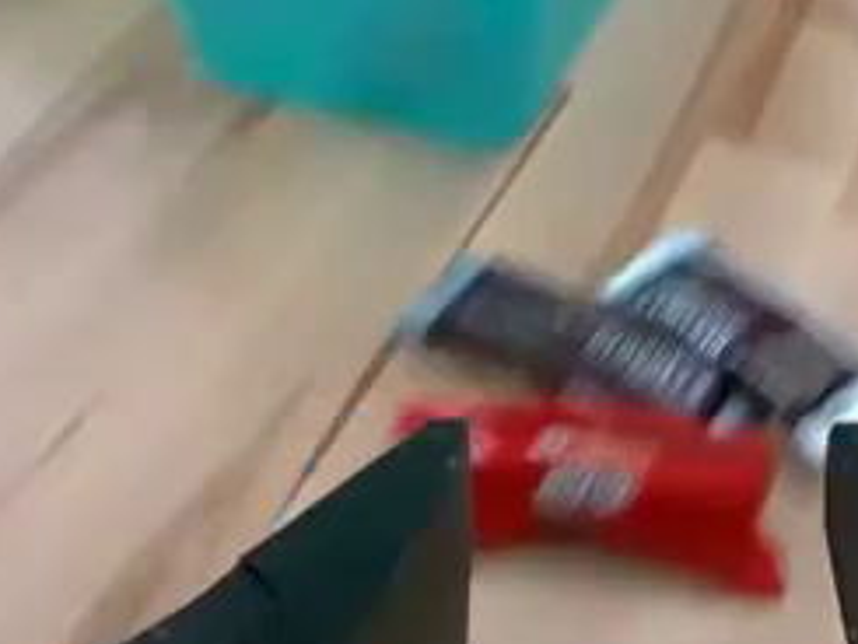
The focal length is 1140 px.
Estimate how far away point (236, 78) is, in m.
0.34
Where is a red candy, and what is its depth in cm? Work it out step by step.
Position in the image: (604, 474)
Edge pixels: (585, 540), (609, 405)
Span in pixels = √((609 - 585)² + (540 - 405)²) = 137 px
Physical span ≈ 2.8 cm
Distance = focal length × physical span / span in pixels = 1140 × 2.8 / 137 = 23.3 cm
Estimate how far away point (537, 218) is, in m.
0.31
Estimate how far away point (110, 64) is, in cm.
35.4
